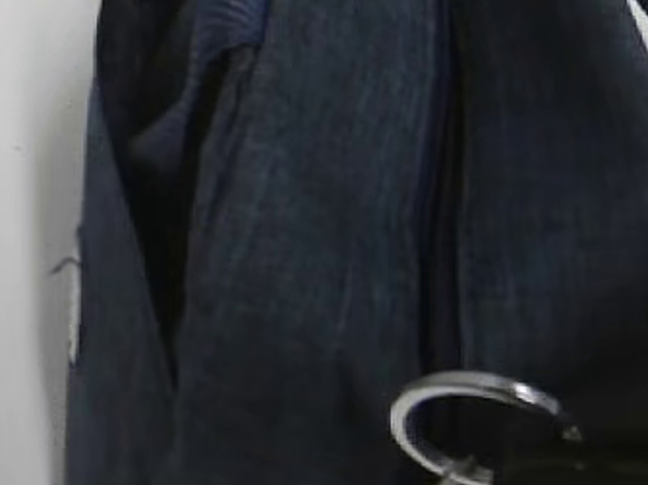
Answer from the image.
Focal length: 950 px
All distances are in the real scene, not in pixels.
| Distance (the point at (x=173, y=424), the point at (x=463, y=78)) | 4 inches. |
| the navy lunch bag seen at (x=324, y=95) range from camera | 7 inches. |
| Euclidean distance the navy lunch bag seen at (x=324, y=95) to the point at (x=161, y=393) | 3 inches. |
| closest between the point at (x=287, y=273) and the point at (x=161, y=393) | The point at (x=287, y=273). |
| the point at (x=147, y=420) / the point at (x=287, y=273) distance | 2 inches. |
| the point at (x=147, y=420) camera depth | 8 inches. |
| the point at (x=589, y=321) depth from viewpoint | 7 inches. |
